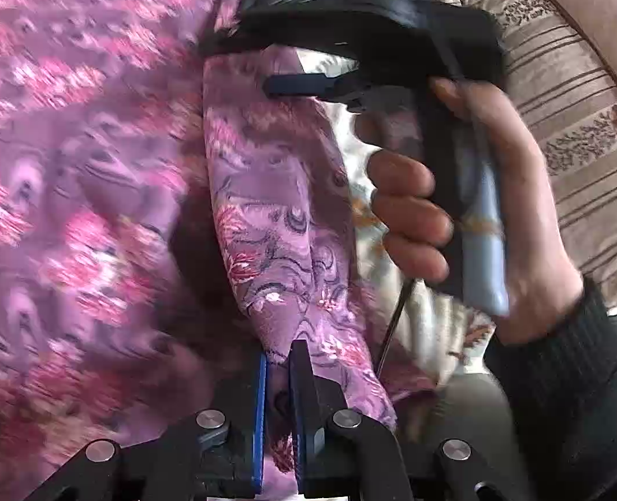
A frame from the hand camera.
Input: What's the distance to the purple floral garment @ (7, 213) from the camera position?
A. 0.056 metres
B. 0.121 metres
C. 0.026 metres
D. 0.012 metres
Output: B
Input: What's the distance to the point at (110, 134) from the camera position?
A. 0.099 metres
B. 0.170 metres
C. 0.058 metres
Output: B
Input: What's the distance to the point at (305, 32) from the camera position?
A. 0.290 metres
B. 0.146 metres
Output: B
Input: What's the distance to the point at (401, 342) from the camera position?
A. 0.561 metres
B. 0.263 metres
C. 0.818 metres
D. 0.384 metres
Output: B
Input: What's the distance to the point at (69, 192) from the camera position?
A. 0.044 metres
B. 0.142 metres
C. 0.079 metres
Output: B
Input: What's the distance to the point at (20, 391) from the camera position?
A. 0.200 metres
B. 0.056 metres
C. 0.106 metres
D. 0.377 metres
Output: C
